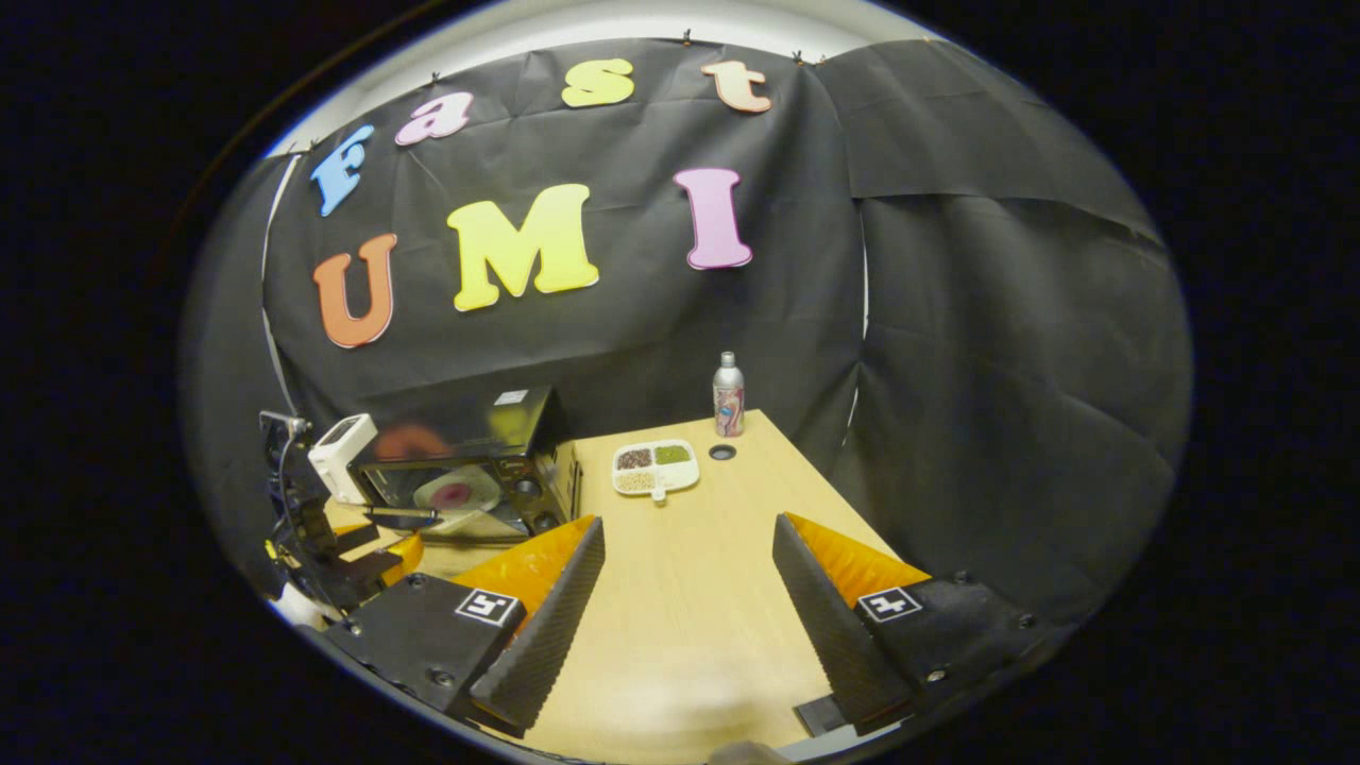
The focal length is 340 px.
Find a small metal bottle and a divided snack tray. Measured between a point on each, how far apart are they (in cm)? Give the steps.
Small metal bottle: pixel (729, 384), depth ≈ 65.6 cm
Divided snack tray: pixel (653, 463), depth ≈ 61.6 cm
Gap in the image plane ≈ 22.2 cm
Depth gap = 65.6 − 61.6 = 4.0 cm
Distance = √(gap in the image plane² + depth gap²) = √(22.2² + 4.0²) = 22.6 cm
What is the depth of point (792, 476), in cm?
55.5
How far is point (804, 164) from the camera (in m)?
0.631
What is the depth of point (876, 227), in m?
0.659
